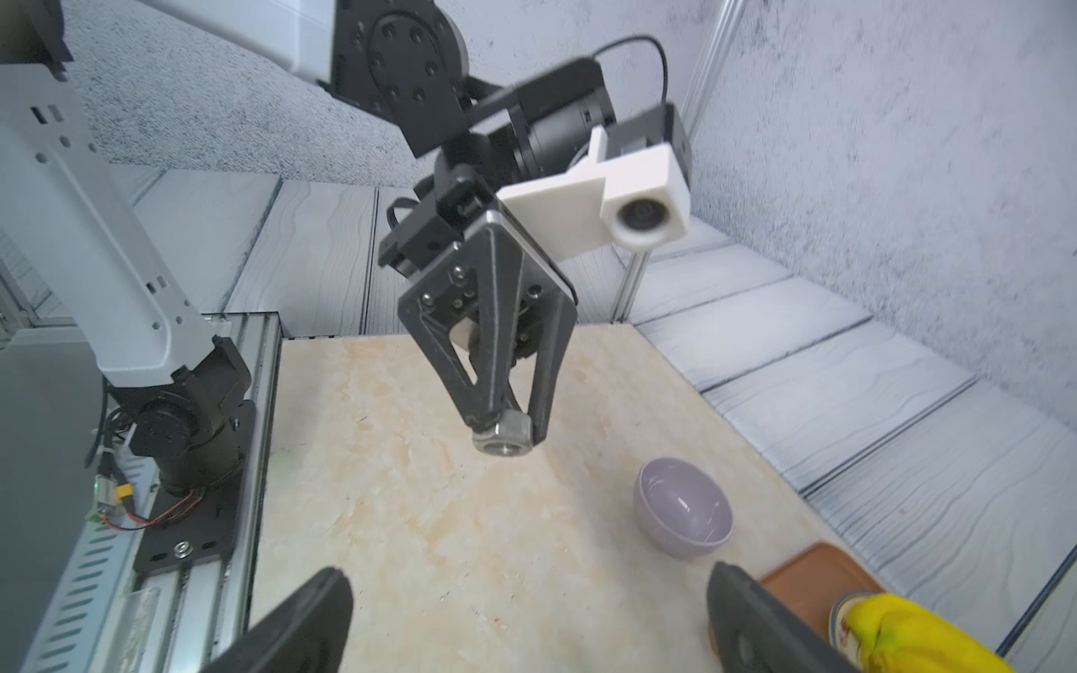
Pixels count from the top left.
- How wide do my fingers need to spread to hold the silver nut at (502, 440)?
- Best guess: 0.9 inches.
